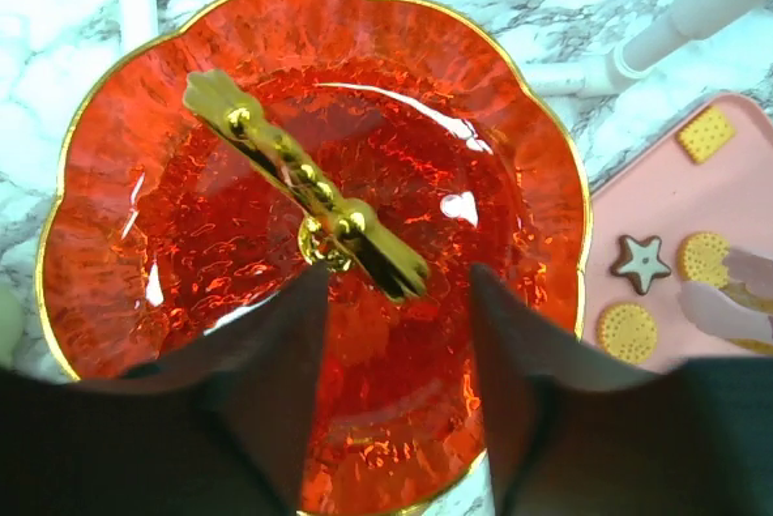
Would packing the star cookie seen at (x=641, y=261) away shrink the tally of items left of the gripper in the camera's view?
no

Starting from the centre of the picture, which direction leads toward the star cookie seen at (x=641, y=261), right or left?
right

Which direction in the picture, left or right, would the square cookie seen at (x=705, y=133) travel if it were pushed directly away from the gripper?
right

